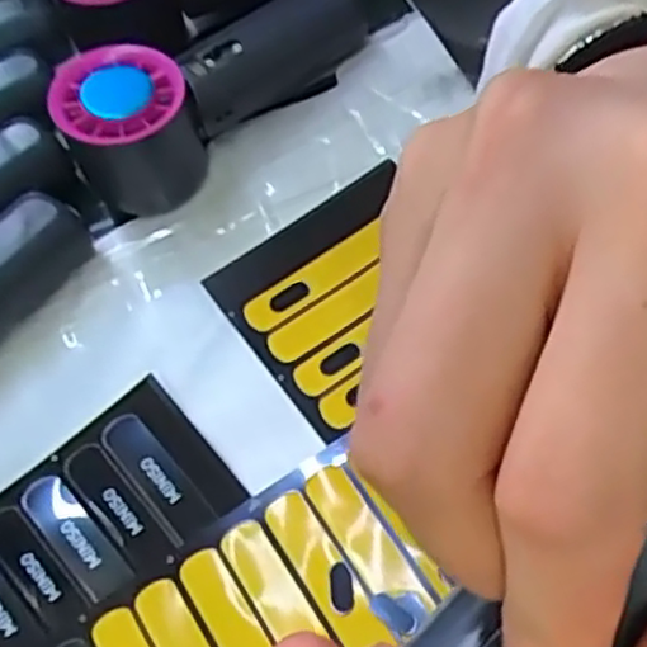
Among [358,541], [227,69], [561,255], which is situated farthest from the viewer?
[227,69]

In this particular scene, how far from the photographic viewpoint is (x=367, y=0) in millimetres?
443

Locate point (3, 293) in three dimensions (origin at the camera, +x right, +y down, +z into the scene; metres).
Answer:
(-0.137, -0.012, 0.386)

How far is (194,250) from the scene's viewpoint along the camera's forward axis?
1.331ft

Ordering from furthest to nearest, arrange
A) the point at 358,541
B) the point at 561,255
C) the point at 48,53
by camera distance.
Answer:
the point at 48,53 > the point at 358,541 > the point at 561,255

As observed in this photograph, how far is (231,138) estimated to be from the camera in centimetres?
42.3

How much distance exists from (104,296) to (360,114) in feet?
0.492

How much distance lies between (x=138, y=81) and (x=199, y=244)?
0.073 metres

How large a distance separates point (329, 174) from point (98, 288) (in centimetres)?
11.9

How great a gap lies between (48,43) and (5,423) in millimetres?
199

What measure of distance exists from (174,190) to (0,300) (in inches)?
4.00

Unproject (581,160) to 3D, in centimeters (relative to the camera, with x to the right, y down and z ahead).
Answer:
(3.1, -1.9, 9.9)

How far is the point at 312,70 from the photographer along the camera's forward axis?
42.7cm

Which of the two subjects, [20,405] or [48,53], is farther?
[48,53]

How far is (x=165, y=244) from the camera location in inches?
16.15

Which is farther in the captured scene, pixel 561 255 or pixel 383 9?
pixel 383 9

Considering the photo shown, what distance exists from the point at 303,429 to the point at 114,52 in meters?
0.187

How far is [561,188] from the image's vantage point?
100 millimetres

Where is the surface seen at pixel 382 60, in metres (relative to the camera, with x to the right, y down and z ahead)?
(0.031, -0.132, 0.438)

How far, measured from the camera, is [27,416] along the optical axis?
15.42 inches

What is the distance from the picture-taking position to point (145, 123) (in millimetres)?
373

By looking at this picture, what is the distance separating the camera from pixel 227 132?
1.384 feet
